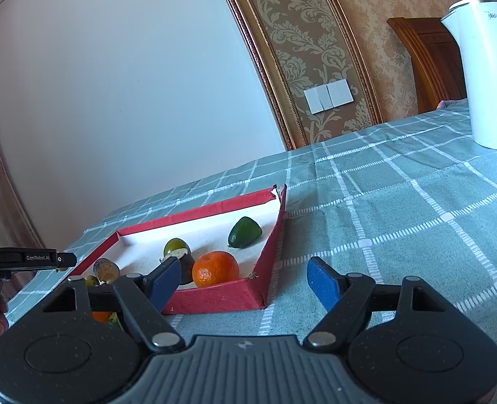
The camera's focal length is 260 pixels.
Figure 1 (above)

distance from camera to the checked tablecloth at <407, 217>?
about 24 centimetres
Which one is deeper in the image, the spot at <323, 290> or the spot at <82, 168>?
the spot at <82, 168>
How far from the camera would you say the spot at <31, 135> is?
about 87 centimetres
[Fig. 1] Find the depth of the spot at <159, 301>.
about 10 centimetres
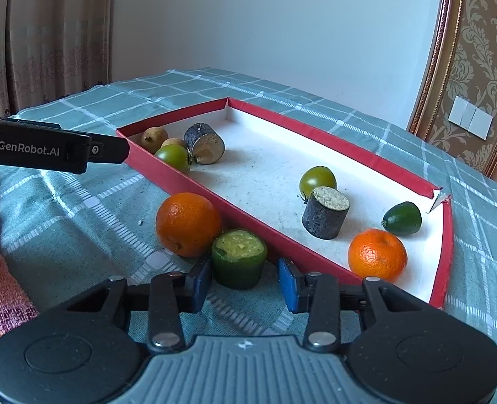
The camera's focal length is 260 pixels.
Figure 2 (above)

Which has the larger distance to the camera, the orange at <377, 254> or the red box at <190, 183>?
the red box
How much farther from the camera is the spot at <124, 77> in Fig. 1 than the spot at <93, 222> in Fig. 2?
67 centimetres
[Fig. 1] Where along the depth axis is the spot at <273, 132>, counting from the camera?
about 92 centimetres
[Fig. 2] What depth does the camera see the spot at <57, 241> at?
about 16 centimetres
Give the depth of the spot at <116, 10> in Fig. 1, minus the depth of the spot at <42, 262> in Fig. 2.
62 centimetres
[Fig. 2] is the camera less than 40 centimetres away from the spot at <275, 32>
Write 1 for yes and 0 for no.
0
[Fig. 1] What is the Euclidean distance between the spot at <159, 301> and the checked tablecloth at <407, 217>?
about 24 centimetres
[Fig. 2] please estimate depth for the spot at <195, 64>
about 88 centimetres
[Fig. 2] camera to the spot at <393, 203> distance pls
about 26 centimetres
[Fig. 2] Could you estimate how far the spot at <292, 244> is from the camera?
about 15 centimetres
